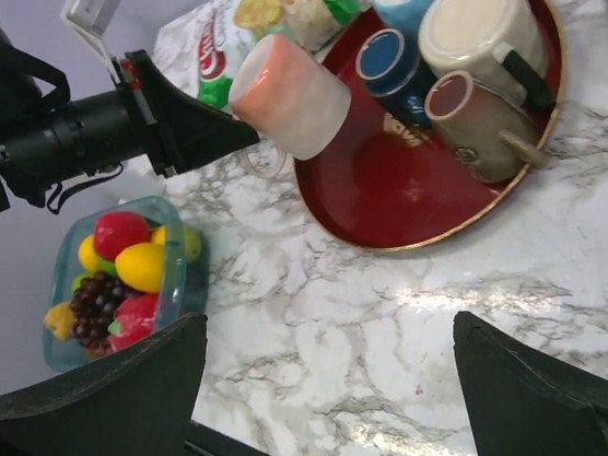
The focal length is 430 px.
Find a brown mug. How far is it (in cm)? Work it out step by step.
Position in the image: (492, 136)
Edges: (439, 80), (521, 167)
Size in the image = √((521 − 439)² + (167 − 80)²) = 120 px
Real size ≈ 9.7 cm
Distance = focal length × real size ÷ size in the image = 430 × 9.7 ÷ 120 = 34.8 cm
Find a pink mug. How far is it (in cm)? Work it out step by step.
Position in the image: (283, 92)
Edges: (236, 77), (322, 149)
Size in the image = √((322 − 236)² + (149 − 77)²) = 112 px
Real size ≈ 10.2 cm
Distance = focal length × real size ÷ size in the image = 430 × 10.2 ÷ 112 = 39.2 cm
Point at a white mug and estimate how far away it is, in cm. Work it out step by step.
Position in the image: (460, 34)
Edges: (421, 51), (546, 51)
Size in the image = 546 − 421 = 125 px
Real size ≈ 10.5 cm
Distance = focal length × real size ÷ size in the image = 430 × 10.5 ÷ 125 = 36.1 cm
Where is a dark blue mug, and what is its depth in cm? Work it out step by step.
Position in the image: (398, 78)
Edges: (372, 35), (429, 129)
Size in the image = √((429 − 372)² + (129 − 35)²) = 110 px
Real size ≈ 10.2 cm
Distance = focal length × real size ÷ size in the image = 430 × 10.2 ÷ 110 = 39.9 cm
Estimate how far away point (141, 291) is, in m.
0.57
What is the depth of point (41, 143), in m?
0.33
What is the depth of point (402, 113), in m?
0.42
